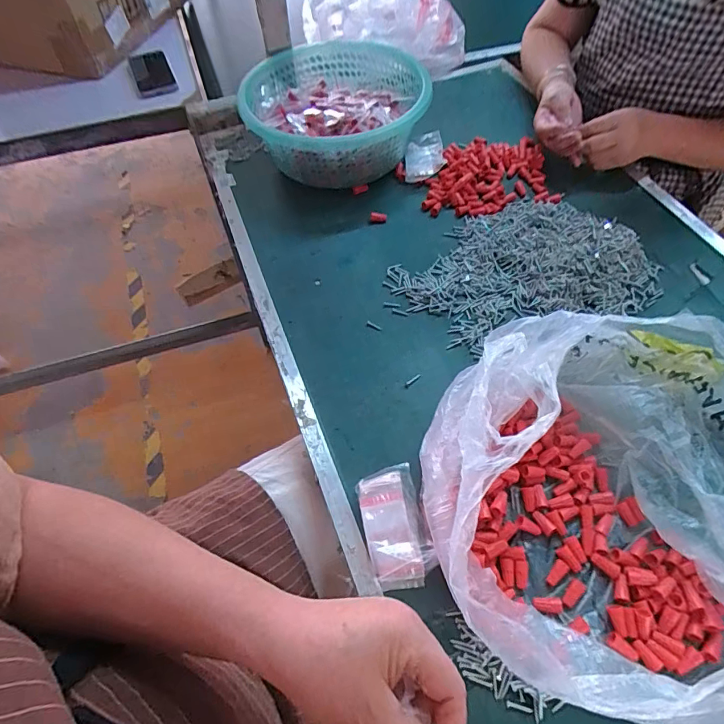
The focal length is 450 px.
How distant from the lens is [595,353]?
0.46 m

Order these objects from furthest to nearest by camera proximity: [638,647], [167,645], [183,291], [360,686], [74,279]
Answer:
[74,279]
[183,291]
[638,647]
[167,645]
[360,686]

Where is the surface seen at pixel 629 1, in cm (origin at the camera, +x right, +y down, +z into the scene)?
(40.2, -54.2, 68.3)

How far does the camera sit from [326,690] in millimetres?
239

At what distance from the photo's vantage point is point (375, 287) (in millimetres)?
582

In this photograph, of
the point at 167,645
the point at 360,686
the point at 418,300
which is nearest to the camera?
the point at 360,686

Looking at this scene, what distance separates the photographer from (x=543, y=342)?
16.45 inches

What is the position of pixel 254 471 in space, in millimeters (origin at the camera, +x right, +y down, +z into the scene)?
(-119, 121, 502)

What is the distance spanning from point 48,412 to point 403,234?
120.2 centimetres

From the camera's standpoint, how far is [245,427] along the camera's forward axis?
4.559ft

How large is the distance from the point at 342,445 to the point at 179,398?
3.230ft

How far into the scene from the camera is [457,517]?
1.097 ft

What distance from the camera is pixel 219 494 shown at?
18.29 inches

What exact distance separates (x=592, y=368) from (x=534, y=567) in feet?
0.66

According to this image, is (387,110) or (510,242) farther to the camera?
(387,110)

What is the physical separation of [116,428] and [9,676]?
1.26m

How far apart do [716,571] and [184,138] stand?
2048 mm

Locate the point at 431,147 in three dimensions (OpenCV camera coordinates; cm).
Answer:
(11.0, -33.7, 71.4)

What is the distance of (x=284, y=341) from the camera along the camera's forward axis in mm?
550

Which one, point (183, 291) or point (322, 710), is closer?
point (322, 710)

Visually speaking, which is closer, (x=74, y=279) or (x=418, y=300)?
(x=418, y=300)

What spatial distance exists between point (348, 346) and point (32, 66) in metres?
0.87

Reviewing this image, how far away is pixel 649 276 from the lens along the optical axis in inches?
22.67
